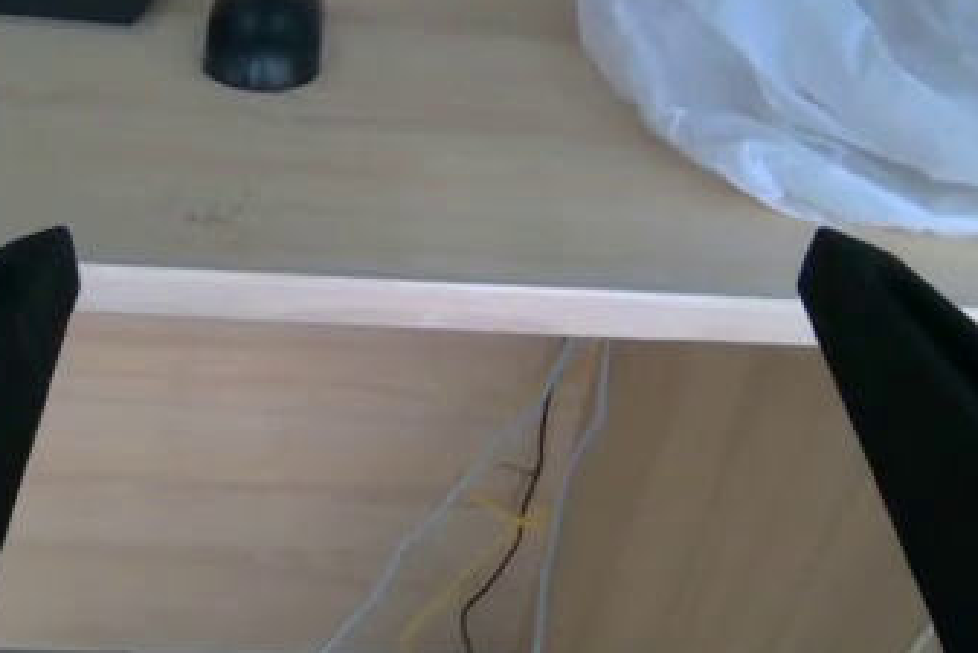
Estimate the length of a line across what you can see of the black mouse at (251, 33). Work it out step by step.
Physical size ≈ 4.6 cm
Endpoints: (209, 30), (319, 38)
Apparent size = sqrt((319 - 209)^2 + (38 - 30)^2) = 110 px
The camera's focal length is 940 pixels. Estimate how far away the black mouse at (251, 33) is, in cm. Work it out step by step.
Depth = focal length * physical size / apparent size = 940 * 4.6 / 110 = 39.3 cm
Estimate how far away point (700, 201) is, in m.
0.350
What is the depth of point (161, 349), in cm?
85.7
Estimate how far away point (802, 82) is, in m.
0.334
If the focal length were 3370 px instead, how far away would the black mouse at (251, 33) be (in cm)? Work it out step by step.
Depth = focal length * physical size / apparent size = 3370 * 4.6 / 110 = 140.9 cm
